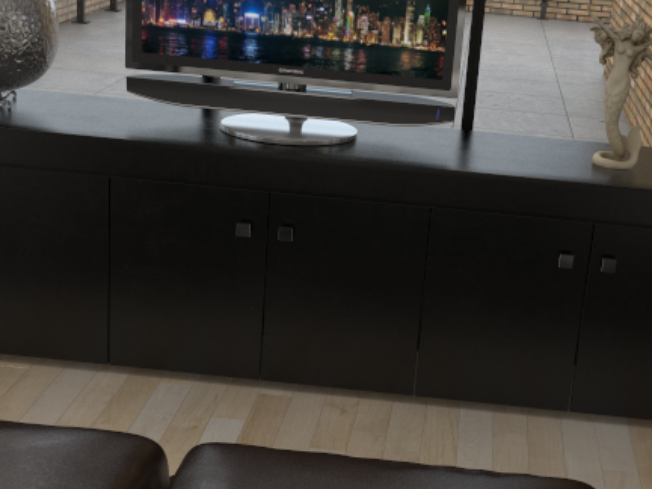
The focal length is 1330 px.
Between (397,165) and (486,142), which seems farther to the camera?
(486,142)

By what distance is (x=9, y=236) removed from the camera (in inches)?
156

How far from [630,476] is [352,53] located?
1444mm

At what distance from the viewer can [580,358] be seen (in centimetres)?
385

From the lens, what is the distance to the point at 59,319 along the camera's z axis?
4021 mm

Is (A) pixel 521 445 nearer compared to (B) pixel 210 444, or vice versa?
(B) pixel 210 444

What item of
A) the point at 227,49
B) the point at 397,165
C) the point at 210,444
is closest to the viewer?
the point at 210,444

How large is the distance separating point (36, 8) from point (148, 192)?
2.03 ft

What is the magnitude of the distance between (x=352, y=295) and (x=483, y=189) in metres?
0.51

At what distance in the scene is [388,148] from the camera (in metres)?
3.89

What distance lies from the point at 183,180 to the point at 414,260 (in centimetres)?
69

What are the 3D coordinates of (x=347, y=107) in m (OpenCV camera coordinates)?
(0.07, -0.40, 3.97)

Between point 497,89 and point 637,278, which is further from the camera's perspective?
point 497,89

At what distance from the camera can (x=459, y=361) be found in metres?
3.90

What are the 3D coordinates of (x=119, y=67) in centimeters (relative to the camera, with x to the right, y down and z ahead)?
(-68, -58, 452)

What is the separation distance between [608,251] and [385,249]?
25.0 inches

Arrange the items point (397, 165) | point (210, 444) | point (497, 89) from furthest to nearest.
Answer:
point (497, 89) > point (397, 165) > point (210, 444)

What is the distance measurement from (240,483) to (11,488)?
39 cm

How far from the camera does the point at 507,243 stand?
12.4 ft

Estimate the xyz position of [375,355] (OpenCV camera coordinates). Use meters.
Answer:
(0.15, 0.33, 3.93)

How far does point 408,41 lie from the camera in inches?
153

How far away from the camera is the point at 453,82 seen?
391 centimetres

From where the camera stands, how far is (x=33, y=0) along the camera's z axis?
3947 millimetres
